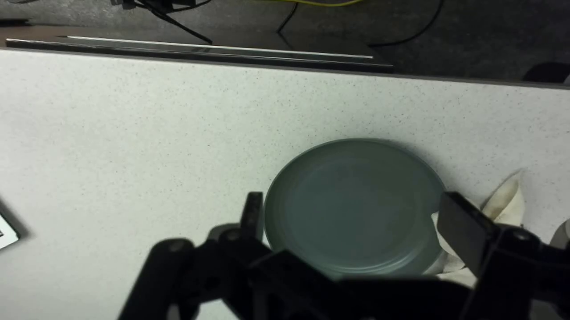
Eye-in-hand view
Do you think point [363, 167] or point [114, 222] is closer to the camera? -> Point [363, 167].
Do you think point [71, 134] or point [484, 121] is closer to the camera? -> Point [484, 121].
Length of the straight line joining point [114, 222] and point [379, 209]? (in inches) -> 16.9 inches.
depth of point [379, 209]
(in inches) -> 18.3 inches.
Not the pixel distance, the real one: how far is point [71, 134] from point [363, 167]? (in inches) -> 16.9 inches.
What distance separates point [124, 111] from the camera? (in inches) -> 18.2 inches.
